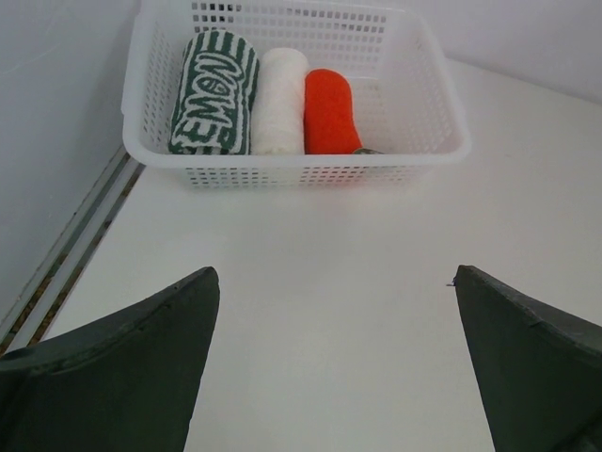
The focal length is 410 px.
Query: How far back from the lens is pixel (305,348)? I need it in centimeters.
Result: 40
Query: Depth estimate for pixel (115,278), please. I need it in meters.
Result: 0.42
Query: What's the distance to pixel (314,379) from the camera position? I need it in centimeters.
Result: 39
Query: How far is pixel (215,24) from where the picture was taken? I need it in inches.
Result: 20
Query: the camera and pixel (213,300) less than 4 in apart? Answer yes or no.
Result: no
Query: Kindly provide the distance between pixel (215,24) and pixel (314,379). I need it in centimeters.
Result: 43
